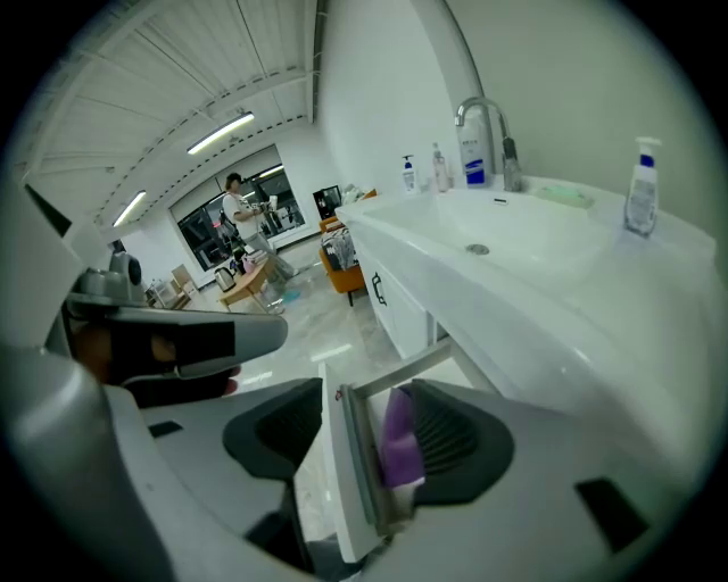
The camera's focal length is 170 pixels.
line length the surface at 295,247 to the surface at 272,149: 2.36 m
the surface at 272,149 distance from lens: 2.90 m
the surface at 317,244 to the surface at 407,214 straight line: 3.08 m
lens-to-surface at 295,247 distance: 3.85 m
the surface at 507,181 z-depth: 0.33 m
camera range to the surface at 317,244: 3.37 m
